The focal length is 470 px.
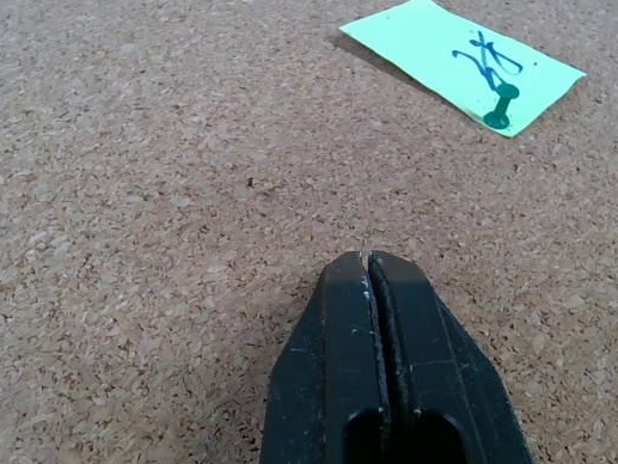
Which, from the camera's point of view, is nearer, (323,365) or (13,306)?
(323,365)

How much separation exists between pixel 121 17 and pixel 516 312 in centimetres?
16.4

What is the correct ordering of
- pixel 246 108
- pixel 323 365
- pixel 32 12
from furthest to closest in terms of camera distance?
pixel 32 12 → pixel 246 108 → pixel 323 365

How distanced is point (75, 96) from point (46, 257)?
0.06 metres

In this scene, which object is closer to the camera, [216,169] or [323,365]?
[323,365]

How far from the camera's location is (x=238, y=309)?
101 mm

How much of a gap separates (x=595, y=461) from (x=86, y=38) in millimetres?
186

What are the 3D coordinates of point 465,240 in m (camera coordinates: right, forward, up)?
(0.039, 0.117, -0.002)

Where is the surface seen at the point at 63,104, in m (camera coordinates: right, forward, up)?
(-0.072, 0.139, 0.037)

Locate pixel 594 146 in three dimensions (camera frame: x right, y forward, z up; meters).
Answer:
(0.090, 0.144, 0.027)

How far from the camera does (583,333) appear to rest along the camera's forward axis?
10.2 cm

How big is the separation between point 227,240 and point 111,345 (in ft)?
0.11

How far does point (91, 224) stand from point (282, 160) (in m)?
0.05

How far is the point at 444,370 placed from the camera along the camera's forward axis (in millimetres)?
64

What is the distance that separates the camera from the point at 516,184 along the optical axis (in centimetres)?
13.1

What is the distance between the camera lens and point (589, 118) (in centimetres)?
15.3

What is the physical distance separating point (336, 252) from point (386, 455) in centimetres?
5.5

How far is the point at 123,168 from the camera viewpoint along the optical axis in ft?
0.41

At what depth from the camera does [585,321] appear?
104 millimetres

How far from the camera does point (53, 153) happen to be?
4.96 inches

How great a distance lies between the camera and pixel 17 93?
14.1 cm

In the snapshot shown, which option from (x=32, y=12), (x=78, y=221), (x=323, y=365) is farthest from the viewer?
(x=32, y=12)

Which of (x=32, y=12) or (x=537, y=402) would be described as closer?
(x=537, y=402)
